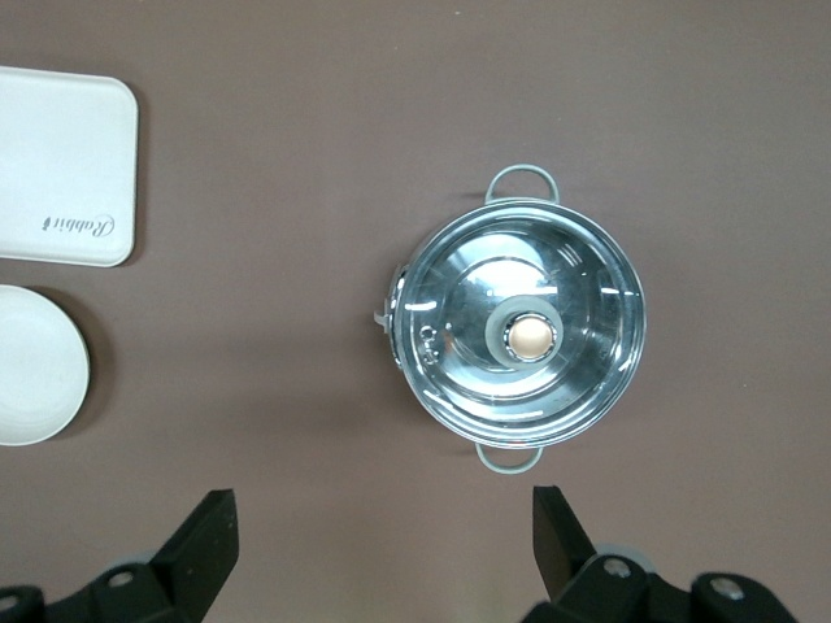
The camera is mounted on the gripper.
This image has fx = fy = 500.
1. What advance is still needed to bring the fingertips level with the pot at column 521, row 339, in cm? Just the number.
26.8
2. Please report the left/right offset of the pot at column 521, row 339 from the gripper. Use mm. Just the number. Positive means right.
101
